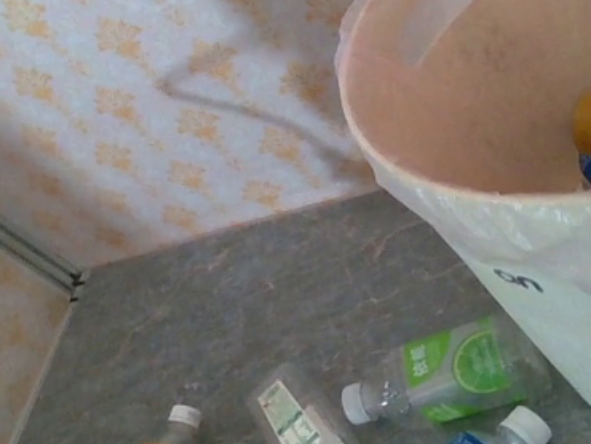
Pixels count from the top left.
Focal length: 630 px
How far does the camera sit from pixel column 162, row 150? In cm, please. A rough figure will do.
Approximately 74 cm.
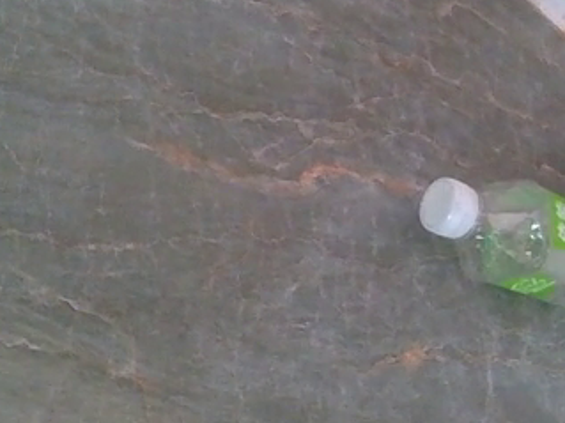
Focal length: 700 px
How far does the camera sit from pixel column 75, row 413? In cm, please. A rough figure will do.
Approximately 28 cm.
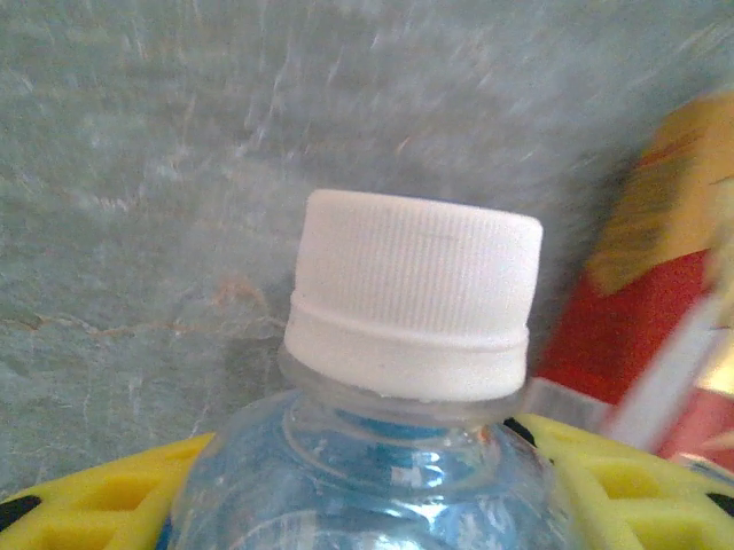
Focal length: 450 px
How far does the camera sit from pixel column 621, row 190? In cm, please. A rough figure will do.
Approximately 20 cm.
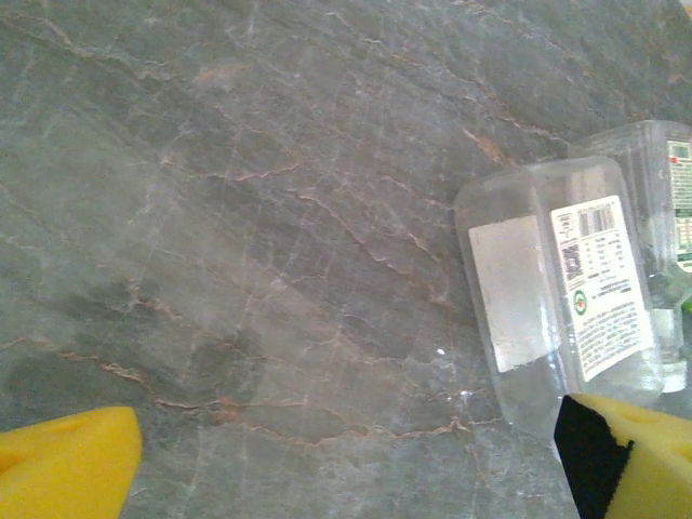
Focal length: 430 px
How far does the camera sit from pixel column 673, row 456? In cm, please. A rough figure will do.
Approximately 6 cm.
